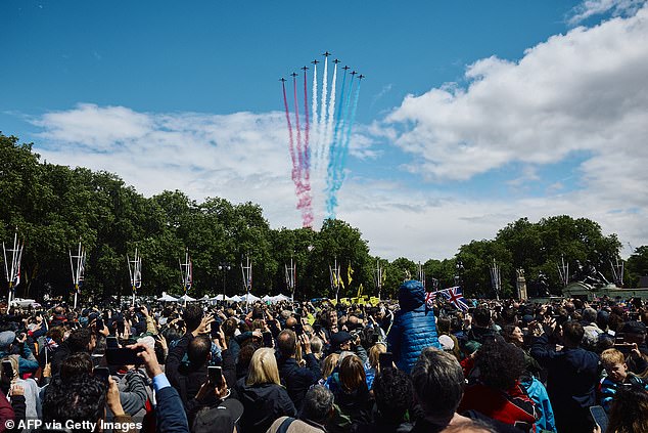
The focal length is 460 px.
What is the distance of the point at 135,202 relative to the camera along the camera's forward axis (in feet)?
194

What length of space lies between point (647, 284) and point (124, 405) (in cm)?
9572

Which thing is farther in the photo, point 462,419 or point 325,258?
point 325,258

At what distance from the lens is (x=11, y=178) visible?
3900cm

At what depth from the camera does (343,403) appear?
4664 mm

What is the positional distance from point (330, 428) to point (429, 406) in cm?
205

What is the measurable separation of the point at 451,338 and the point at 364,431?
4456 mm

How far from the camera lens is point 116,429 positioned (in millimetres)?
3072

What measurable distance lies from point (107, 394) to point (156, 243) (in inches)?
2191

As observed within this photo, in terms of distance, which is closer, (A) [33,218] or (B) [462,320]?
(B) [462,320]

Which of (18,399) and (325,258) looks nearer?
(18,399)

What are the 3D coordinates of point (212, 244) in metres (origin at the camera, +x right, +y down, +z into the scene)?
(-15.27, 3.76, 63.16)

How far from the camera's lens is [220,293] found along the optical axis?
67.6 m

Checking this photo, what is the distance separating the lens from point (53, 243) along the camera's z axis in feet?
139

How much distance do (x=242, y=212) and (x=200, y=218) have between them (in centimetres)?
873

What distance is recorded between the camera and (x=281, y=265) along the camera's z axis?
256 feet

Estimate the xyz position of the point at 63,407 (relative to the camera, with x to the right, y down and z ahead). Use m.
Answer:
(-1.52, 1.12, 2.70)

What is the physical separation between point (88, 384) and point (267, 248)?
67.5 metres

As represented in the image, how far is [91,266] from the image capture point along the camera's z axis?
53.0 meters

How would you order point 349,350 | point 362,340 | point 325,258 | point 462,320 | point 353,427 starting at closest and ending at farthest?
1. point 353,427
2. point 349,350
3. point 362,340
4. point 462,320
5. point 325,258

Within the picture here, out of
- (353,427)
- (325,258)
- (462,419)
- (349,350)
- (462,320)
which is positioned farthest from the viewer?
(325,258)

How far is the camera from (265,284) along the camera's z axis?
69.0m

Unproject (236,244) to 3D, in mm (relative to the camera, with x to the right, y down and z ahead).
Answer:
(-12601, 3979, 66750)
